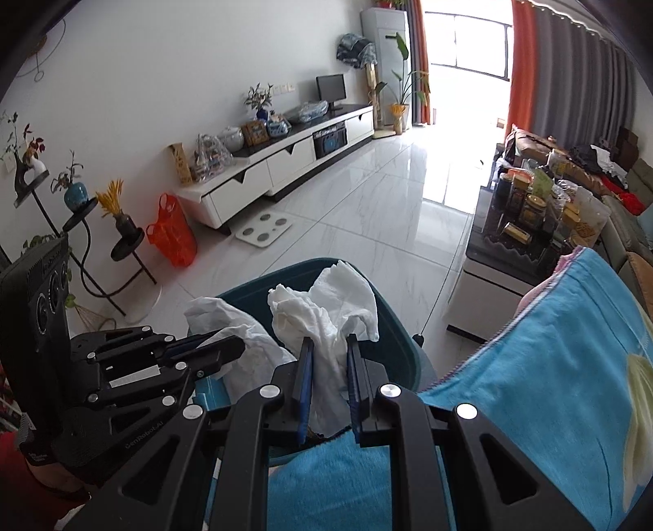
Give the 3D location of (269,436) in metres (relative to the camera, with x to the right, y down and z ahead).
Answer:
(-0.017, 0.043, 0.060)

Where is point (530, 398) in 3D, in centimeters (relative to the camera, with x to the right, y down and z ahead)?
(13.0, 7.4, 10.9)

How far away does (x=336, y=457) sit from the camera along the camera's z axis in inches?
4.42

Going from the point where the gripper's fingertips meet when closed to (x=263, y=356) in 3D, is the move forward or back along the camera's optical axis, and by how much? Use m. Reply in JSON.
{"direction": "forward", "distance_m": 0.027}

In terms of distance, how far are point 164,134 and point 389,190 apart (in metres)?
1.57

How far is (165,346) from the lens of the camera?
14.3cm

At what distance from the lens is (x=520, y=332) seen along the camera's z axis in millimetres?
143

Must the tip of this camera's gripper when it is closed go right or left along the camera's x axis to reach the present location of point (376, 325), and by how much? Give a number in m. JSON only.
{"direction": "right", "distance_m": 0.025}

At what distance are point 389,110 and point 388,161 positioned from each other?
1.10m

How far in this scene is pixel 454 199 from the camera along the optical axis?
61.10 inches

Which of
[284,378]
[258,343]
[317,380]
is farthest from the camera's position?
[258,343]

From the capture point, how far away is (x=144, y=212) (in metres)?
1.19

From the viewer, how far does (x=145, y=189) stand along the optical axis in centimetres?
113.7

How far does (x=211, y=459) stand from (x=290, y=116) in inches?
88.23

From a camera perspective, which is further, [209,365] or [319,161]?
[319,161]

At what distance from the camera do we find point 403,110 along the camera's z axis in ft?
7.89

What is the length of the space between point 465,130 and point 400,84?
1.14 metres

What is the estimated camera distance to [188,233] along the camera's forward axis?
1.33 meters

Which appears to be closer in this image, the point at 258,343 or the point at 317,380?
the point at 317,380

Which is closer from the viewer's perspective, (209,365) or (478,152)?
(209,365)

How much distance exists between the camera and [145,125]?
3.087 ft

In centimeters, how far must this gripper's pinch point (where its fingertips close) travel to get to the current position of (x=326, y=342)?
1.4

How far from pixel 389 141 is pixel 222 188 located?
6.568 feet

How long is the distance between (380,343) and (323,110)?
229.9 centimetres

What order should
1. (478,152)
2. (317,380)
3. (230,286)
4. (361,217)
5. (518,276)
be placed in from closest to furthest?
1. (317,380)
2. (518,276)
3. (230,286)
4. (361,217)
5. (478,152)

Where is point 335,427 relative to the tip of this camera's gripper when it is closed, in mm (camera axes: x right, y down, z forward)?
(2, 36, -17)

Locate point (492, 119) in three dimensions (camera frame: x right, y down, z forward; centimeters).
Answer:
(223.0, -222.9, 231.0)
